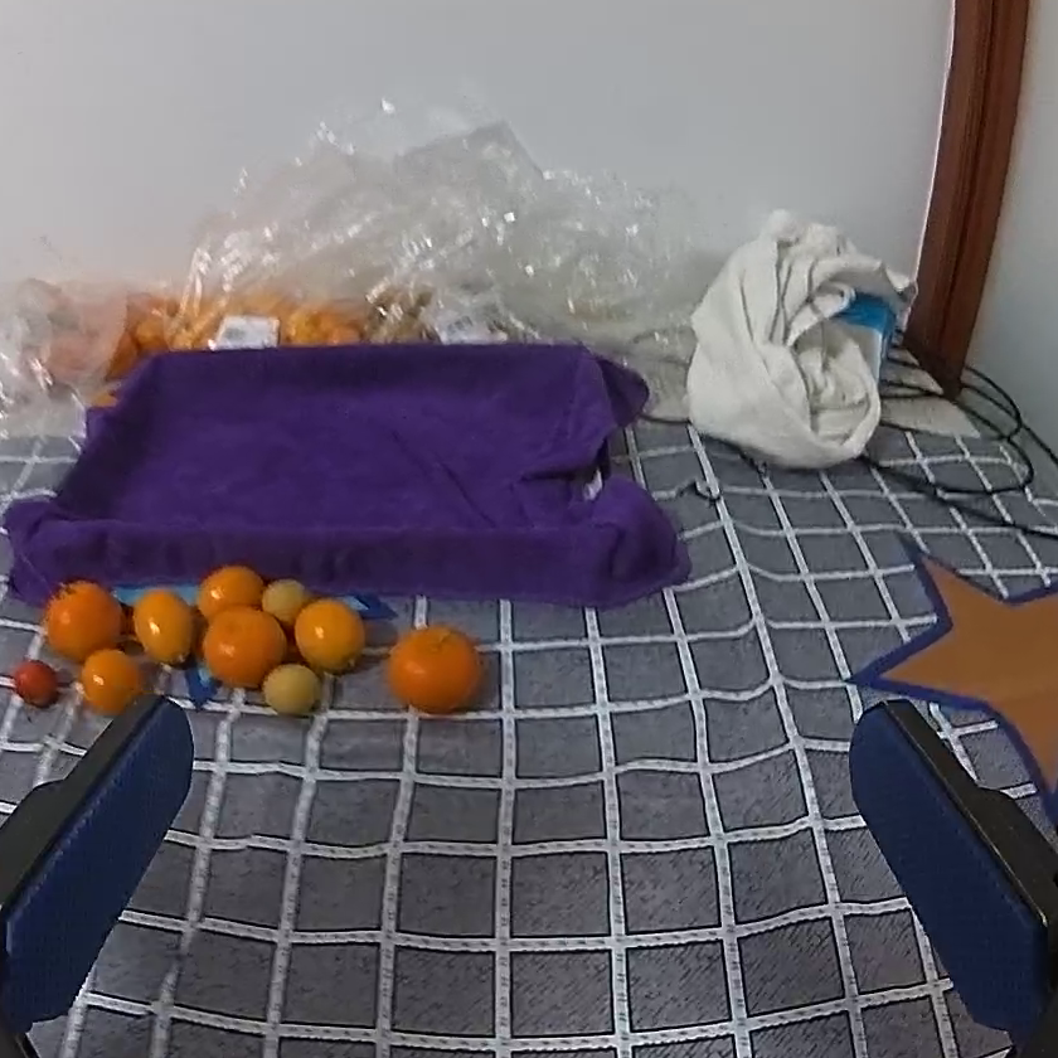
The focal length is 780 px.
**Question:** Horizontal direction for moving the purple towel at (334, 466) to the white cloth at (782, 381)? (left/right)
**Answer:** Right

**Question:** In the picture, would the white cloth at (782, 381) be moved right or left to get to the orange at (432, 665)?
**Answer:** Left

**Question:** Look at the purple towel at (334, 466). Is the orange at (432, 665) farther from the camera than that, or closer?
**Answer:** Closer

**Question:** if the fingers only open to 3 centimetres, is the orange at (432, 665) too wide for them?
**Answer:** Yes

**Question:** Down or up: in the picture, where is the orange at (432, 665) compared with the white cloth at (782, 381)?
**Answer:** Down

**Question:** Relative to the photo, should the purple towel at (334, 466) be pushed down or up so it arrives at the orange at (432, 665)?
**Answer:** Down

